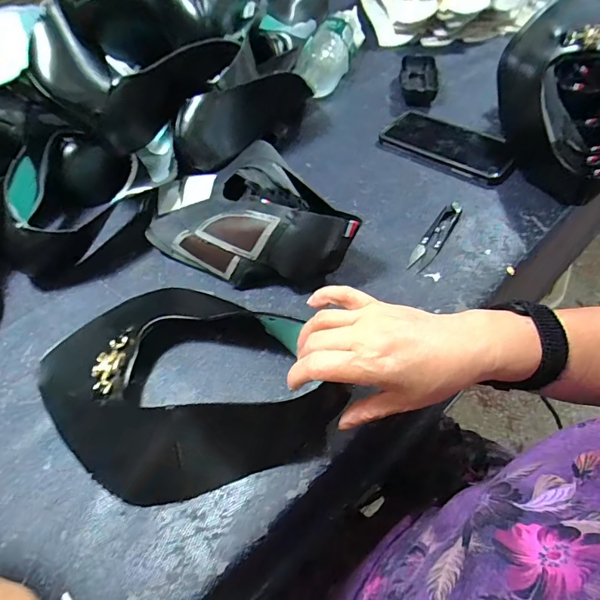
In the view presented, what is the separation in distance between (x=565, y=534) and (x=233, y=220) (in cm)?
33.6

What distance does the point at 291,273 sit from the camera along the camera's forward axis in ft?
1.286

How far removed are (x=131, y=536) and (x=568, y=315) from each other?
0.338 m

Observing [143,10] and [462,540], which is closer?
[462,540]

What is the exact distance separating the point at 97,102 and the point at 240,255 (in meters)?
0.204

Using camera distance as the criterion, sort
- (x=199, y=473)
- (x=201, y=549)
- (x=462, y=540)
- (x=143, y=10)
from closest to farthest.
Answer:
(x=462, y=540) < (x=201, y=549) < (x=199, y=473) < (x=143, y=10)

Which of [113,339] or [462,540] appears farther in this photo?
[113,339]

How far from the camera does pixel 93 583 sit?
10.80 inches

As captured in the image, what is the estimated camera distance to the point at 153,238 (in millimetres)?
447

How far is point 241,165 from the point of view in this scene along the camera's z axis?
0.467 m

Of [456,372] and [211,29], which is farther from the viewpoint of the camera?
[211,29]

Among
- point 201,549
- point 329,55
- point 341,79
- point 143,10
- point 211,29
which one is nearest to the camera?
point 201,549

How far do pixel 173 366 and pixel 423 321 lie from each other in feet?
0.713

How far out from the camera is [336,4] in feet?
3.023

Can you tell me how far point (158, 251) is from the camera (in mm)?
457

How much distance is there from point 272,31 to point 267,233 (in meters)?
0.428

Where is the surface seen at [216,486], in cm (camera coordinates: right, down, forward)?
(-5.9, 13.4, 30.3)

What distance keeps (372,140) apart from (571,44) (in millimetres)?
240

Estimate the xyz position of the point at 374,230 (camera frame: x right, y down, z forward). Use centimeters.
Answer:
(8.0, -7.4, 45.3)

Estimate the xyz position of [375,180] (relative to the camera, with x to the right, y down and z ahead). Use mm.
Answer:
(91, -141, 508)

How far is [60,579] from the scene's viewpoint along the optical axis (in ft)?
0.912

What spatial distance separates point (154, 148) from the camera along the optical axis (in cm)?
48.5

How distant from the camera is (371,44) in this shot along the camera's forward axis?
74.0cm
